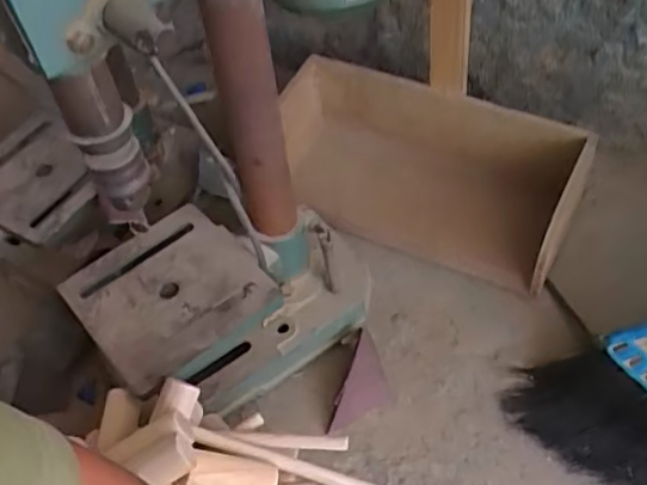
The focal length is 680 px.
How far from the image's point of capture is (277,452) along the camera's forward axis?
56.5cm

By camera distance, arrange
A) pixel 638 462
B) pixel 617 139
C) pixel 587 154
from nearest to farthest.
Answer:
pixel 638 462 < pixel 587 154 < pixel 617 139

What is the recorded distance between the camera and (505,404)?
0.66 m

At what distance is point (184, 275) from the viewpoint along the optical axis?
0.65m

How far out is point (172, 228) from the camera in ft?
2.25

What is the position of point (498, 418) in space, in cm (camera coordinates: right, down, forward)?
(16.8, 16.9, 65.6)

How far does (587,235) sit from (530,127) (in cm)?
13.3

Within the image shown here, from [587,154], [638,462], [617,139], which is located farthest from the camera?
[617,139]

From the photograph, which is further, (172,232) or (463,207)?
(463,207)

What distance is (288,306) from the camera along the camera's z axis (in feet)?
2.32

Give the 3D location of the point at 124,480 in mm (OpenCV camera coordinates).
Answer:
(-97, 116, 333)

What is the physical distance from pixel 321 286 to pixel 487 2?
1.144 feet

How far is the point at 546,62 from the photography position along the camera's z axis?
30.04 inches

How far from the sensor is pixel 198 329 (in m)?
0.61

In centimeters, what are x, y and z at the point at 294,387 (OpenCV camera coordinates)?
(-3.0, 14.7, 69.0)

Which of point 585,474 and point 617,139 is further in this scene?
point 617,139

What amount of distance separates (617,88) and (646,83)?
0.03 meters

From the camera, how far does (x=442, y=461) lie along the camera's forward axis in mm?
638

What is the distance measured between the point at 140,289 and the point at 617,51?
1.770ft

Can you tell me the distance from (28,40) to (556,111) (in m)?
0.60

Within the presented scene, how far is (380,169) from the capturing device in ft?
2.75

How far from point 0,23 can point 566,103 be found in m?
0.60
